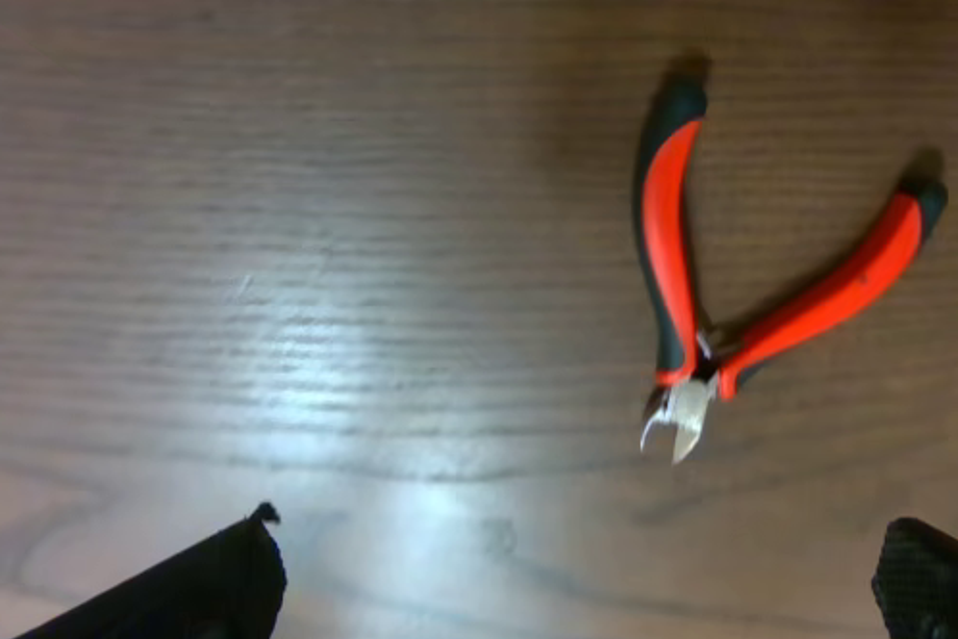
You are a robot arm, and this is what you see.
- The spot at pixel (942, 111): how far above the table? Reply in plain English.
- Its height is 0 mm.
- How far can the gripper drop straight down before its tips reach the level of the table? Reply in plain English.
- The drop is 100 mm.
